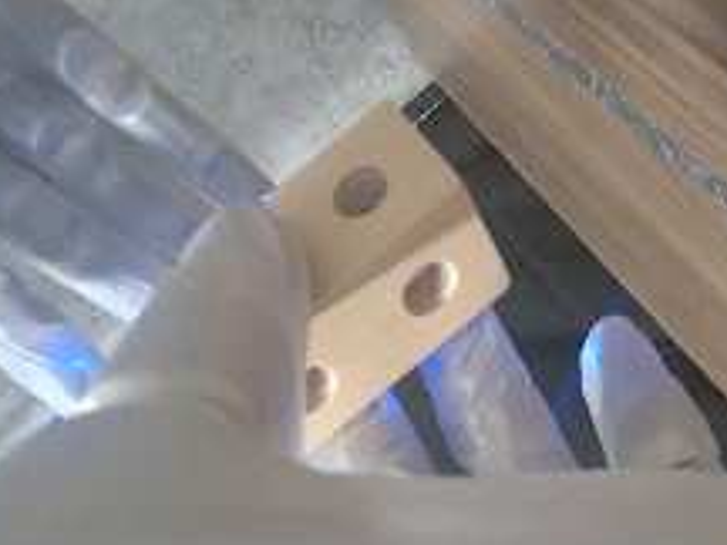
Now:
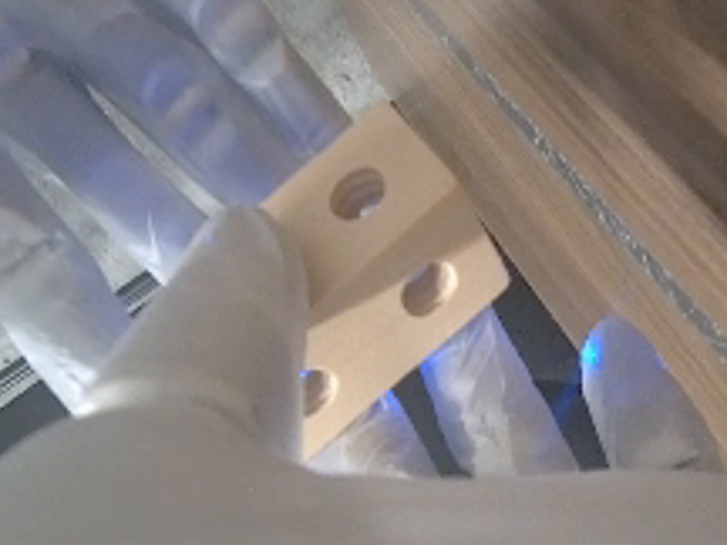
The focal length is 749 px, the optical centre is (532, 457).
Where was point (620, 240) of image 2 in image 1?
[689, 173]
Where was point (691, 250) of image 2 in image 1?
out of view
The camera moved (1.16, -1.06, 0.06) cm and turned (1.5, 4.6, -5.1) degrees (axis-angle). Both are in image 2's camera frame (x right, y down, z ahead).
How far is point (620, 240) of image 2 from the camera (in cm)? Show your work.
In image 1: (689, 173)
Lens distortion: small, but non-square pixels can throw off triangulation
Estimated depth ≈ 31.9 cm
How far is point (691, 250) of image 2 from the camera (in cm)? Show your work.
In image 1: out of view, so can't triangulate
Estimated depth ≈ 25.3 cm
